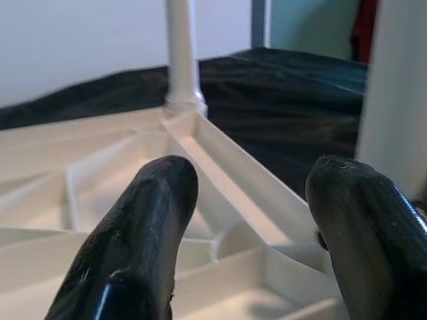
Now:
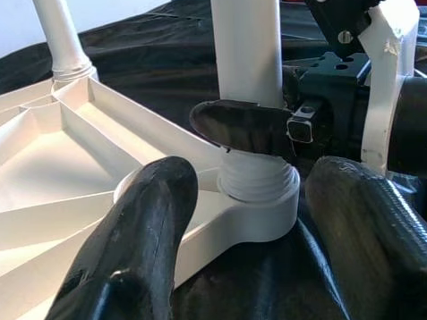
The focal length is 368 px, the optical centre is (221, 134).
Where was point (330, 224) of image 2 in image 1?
on the gripper
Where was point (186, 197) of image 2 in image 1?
on the gripper
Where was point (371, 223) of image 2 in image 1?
on the gripper
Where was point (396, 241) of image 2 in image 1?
on the gripper
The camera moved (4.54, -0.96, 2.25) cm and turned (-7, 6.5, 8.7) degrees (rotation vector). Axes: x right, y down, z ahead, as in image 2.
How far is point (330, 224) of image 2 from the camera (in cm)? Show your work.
Same point in image 1: it moves with the camera, so can't triangulate
Depth ≈ 8.4 cm
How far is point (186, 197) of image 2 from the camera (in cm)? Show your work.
Same point in image 1: it moves with the camera, so can't triangulate
Depth ≈ 9.2 cm
